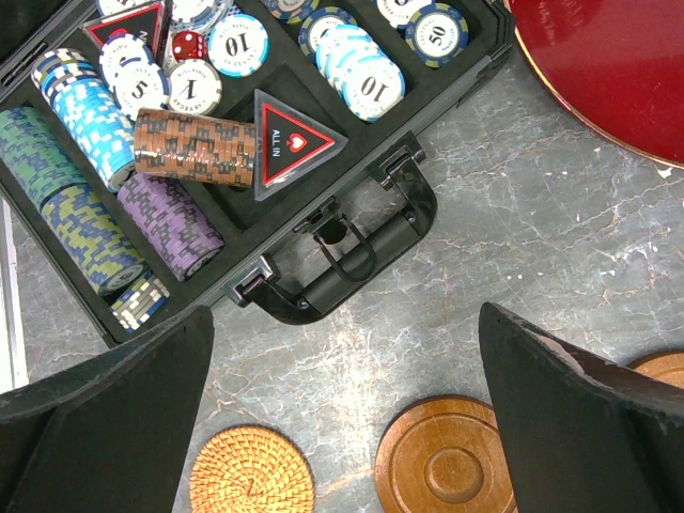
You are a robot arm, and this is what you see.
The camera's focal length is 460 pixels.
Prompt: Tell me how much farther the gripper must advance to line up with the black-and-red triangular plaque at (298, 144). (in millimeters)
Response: approximately 161mm

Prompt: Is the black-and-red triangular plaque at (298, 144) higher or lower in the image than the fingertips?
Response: higher

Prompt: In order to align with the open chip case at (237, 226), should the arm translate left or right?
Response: left

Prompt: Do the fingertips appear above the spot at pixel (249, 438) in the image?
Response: yes

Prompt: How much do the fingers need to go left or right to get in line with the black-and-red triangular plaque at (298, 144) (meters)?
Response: left 0.029m

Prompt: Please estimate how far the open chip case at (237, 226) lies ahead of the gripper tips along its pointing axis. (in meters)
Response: approximately 0.129m

